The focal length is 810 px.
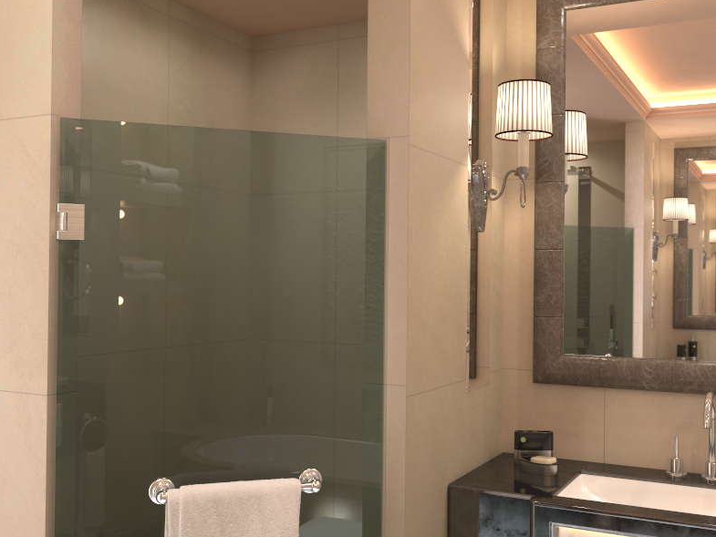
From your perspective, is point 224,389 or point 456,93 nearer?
point 456,93

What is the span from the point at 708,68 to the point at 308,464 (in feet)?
10.7

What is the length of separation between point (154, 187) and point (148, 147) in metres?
0.27

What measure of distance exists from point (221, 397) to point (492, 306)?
2808mm

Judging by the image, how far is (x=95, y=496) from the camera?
15.5ft

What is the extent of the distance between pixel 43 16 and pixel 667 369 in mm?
1958

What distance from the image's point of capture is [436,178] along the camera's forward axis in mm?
2206

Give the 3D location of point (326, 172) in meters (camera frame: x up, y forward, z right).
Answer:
(0.62, 5.28, -0.21)

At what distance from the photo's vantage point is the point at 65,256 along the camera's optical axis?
15.4 feet

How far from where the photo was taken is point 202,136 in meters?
5.42

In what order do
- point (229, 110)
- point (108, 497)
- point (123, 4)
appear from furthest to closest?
1. point (108, 497)
2. point (229, 110)
3. point (123, 4)

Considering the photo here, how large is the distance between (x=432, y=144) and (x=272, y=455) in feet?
10.4

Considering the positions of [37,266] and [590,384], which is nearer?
[37,266]

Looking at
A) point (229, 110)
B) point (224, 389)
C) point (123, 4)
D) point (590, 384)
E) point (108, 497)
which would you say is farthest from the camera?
point (224, 389)

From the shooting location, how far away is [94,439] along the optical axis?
15.8 ft

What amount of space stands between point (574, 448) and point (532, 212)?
78 cm

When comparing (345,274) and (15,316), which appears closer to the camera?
(15,316)

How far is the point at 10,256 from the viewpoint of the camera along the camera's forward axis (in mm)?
1911

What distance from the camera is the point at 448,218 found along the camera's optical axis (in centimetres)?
228

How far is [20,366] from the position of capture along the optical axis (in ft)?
6.20

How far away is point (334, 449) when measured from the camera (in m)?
4.76

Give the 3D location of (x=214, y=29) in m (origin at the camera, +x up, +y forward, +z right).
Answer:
(0.98, 3.37, -0.59)

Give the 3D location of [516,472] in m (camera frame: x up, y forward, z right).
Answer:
(-0.62, 2.42, 0.48)
